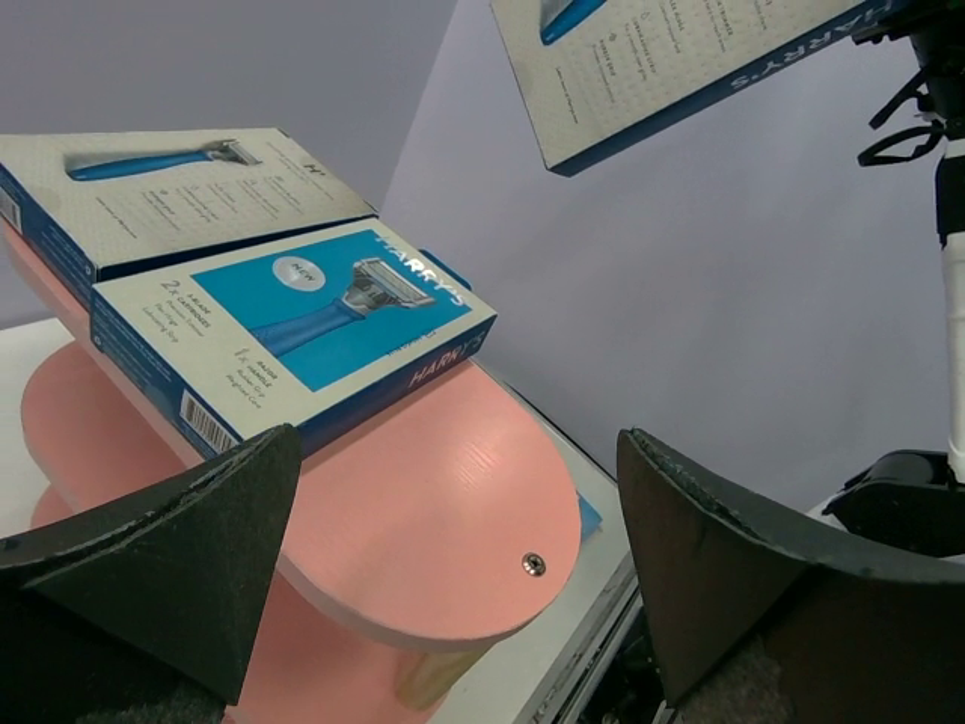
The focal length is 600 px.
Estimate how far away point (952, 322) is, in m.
0.394
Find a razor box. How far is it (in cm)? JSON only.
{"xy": [306, 331], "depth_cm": 29.4}
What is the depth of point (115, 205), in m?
0.301
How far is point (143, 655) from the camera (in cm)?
8.1
